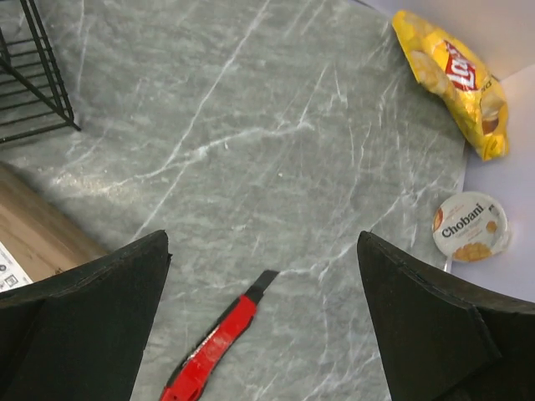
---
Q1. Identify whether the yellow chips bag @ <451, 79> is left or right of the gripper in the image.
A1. My answer: right.

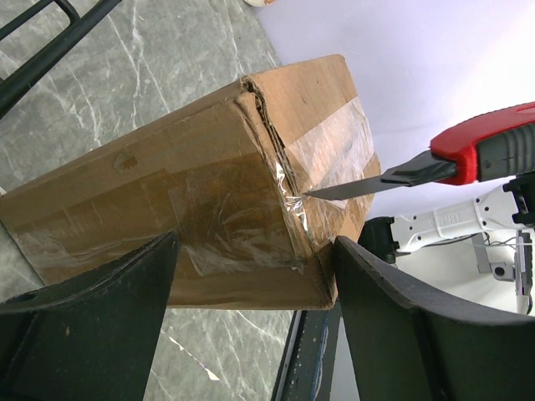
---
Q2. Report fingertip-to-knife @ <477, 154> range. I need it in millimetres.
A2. 92 millimeters from the fingertips.

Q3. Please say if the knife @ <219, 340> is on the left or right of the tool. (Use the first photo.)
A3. Easy: left.

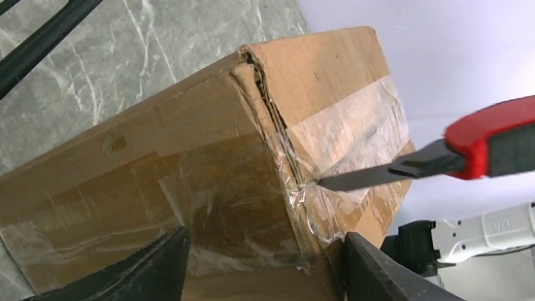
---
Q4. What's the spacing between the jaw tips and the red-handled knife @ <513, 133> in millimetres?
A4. I'd put it at 91 millimeters.

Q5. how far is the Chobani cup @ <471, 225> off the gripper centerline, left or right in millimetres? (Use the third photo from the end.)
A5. Close to 264 millimeters to the right.

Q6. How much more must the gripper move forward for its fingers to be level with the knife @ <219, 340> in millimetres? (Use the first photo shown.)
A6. 31 millimeters forward.

